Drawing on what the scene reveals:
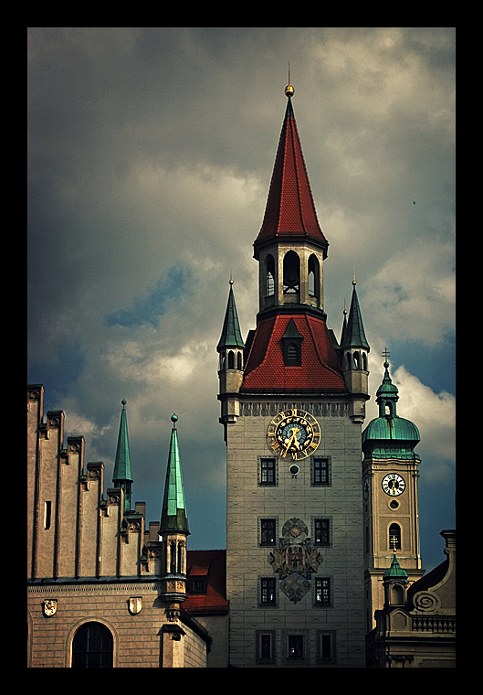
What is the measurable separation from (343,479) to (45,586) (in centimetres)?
1755

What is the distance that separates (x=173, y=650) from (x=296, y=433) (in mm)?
15875

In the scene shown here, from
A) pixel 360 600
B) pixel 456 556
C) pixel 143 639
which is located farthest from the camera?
pixel 360 600

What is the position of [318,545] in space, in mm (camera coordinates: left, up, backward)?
(-3777, -9735, -66562)

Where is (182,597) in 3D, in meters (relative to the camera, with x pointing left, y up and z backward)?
(2.48, -10.43, -56.47)

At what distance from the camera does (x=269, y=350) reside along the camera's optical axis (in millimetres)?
70750

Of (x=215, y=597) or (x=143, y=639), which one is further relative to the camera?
(x=215, y=597)

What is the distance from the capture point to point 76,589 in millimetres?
56750

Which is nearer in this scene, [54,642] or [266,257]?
[54,642]

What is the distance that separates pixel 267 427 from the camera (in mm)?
68125

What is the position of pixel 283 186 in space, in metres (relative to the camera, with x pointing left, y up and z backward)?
(-2.36, 9.06, -76.00)

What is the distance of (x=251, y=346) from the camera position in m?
72.3

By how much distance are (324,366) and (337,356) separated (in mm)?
1545

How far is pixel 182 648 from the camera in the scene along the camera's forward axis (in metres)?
56.9

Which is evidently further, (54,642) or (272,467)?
(272,467)

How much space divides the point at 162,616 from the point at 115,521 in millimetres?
4651

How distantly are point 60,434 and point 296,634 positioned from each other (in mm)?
16273

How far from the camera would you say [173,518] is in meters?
58.0

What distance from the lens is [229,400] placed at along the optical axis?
68188 millimetres

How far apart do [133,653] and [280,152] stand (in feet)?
107

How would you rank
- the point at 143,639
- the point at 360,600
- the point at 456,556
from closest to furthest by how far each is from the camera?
the point at 456,556 → the point at 143,639 → the point at 360,600

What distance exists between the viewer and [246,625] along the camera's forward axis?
215ft

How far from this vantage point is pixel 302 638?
6525cm
